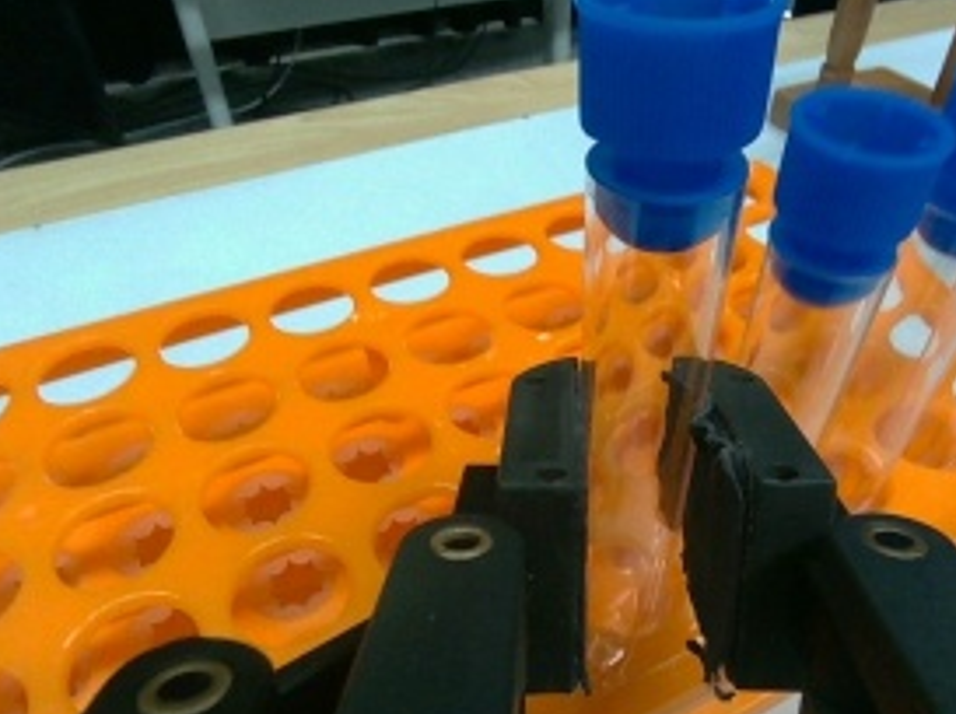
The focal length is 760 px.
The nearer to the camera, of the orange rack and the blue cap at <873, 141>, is the blue cap.
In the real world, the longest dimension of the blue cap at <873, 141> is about 0.9 inches.
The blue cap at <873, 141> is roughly 0.6 inches across.
